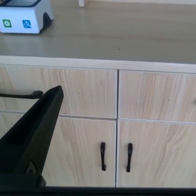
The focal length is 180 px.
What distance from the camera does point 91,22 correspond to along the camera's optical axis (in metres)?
0.427

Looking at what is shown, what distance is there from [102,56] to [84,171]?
38.5 cm

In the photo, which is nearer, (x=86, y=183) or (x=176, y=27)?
(x=176, y=27)

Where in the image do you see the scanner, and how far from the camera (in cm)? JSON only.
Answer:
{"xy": [23, 15], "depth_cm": 36.9}

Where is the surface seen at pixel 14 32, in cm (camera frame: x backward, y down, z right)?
(-39.0, -13.4, -17.0)

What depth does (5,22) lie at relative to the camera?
38.0 centimetres

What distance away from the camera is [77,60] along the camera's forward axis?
0.975 feet

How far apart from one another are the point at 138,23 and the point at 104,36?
109 millimetres

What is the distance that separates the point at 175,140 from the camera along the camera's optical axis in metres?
0.405

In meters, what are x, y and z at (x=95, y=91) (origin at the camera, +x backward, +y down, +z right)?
(-0.337, -0.012, -0.003)

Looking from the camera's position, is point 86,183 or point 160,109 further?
point 86,183

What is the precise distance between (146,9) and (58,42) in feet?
0.971

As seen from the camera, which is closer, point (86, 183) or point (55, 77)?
point (55, 77)

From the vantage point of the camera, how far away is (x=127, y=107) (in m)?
0.359

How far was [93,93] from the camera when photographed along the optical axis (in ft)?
1.126

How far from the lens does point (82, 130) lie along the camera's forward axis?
428mm

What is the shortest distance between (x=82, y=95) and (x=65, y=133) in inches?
5.64

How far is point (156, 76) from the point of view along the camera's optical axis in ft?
0.985
